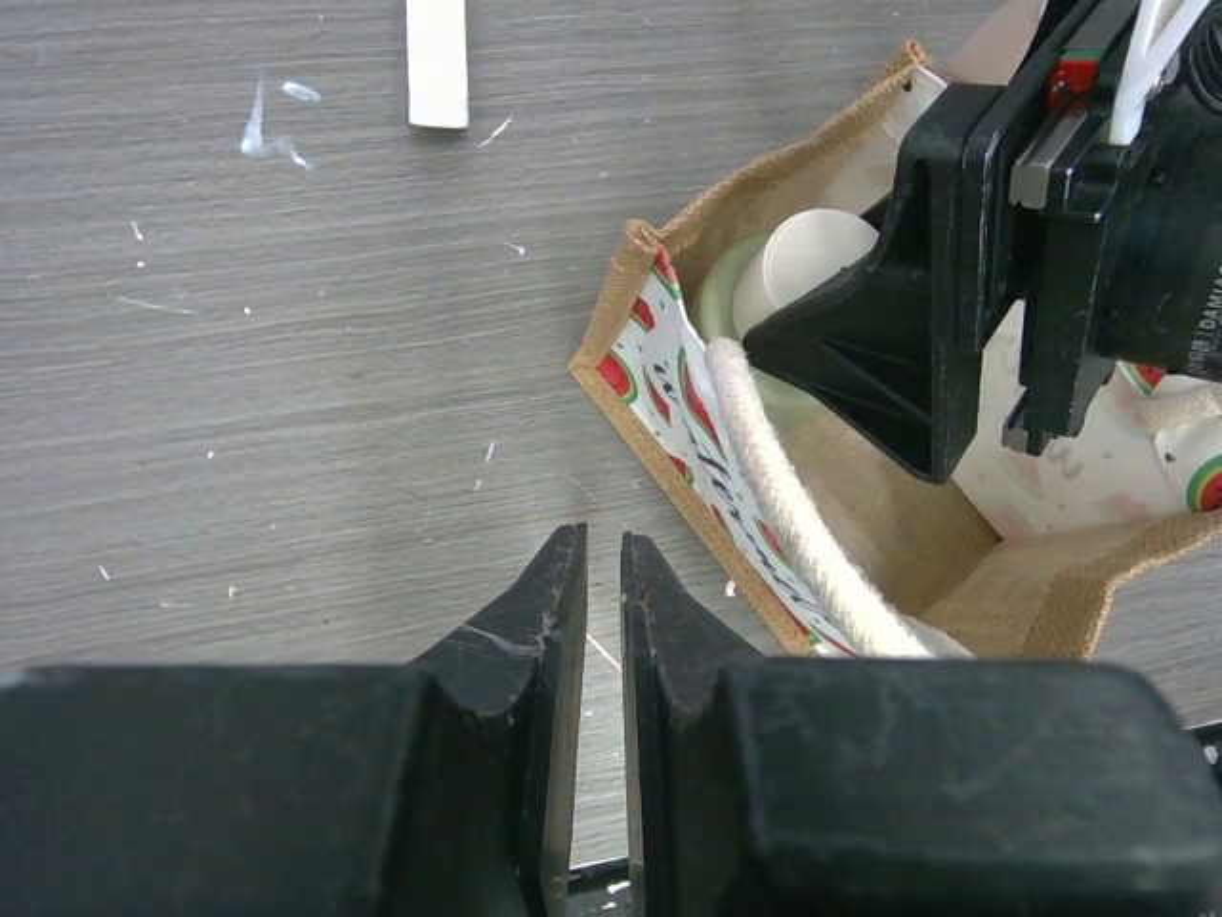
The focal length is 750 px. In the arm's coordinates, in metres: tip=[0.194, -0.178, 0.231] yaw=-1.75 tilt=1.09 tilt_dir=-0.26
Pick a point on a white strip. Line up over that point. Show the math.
White strip: pixel (447, 85)
Where the gripper would land: (539, 586)
Gap right in the image ~ -0.055 m
Gap up in the image ~ 0.245 m
Image right, in the arm's axes = (cos(yaw), sin(yaw)) = (cos(-1.75), sin(-1.75)) = (-0.178, -0.984)
Image up, in the arm's axes = (-sin(yaw), cos(yaw)) = (0.984, -0.178)
Move = gap right * image right + gap up * image up = -0.055 * (-0.178, -0.984) + 0.245 * (0.984, -0.178) = (0.251, 0.011) m
Target = tip + move = (0.194, -0.178) + (0.251, 0.011) = (0.445, -0.167) m
Length of the move = sqrt(0.251**2 + 0.011**2) = 0.251 m
Already lined up (within 0.02 m)? 0.251 >= 0.02, so no
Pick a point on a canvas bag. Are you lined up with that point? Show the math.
Canvas bag: pixel (909, 562)
Where the gripper would land: (539, 586)
Gap right in the image ~ 0.191 m
Gap up in the image ~ 0.013 m
Image right, in the arm's axes = (cos(yaw), sin(yaw)) = (cos(-1.75), sin(-1.75)) = (-0.178, -0.984)
Image up, in the arm's axes = (-sin(yaw), cos(yaw)) = (0.984, -0.178)
Move = gap right * image right + gap up * image up = 0.191 * (-0.178, -0.984) + 0.013 * (0.984, -0.178) = (-0.021, -0.190) m
Target = tip + move = (0.194, -0.178) + (-0.021, -0.190) = (0.173, -0.368) m
Length of the move = sqrt((-0.021)**2 + (-0.190)**2) = 0.191 m
Lined up (within 0.02 m)? 0.191 >= 0.02, so no
